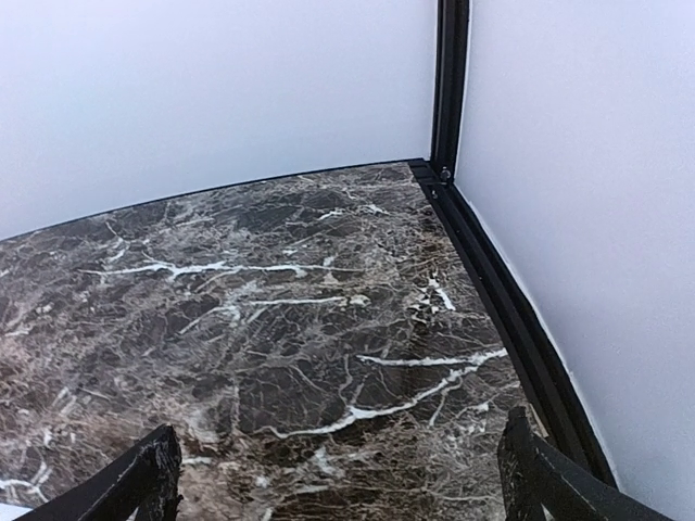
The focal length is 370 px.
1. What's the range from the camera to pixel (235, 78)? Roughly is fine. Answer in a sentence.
Pixel (235, 78) lies at roughly 40 cm from the camera.
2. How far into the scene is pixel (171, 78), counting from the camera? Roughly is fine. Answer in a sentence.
Relative to the camera, pixel (171, 78) sits at a depth of 38 cm.
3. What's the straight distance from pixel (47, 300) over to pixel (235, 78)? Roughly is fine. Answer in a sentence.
The direct distance between pixel (47, 300) and pixel (235, 78) works out to 35 cm.
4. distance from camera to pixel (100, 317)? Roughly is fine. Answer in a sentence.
From the lens, pixel (100, 317) is about 32 cm away.
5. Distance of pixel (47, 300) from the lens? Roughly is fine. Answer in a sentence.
Pixel (47, 300) lies at roughly 34 cm from the camera.
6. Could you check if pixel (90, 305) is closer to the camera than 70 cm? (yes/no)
Yes.
